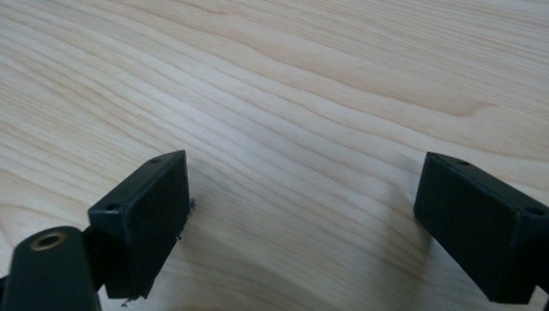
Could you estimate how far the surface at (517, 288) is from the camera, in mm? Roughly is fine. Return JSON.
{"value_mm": 62}
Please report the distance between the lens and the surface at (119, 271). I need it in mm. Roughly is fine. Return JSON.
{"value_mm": 62}
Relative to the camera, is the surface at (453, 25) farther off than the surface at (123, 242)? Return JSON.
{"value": true}
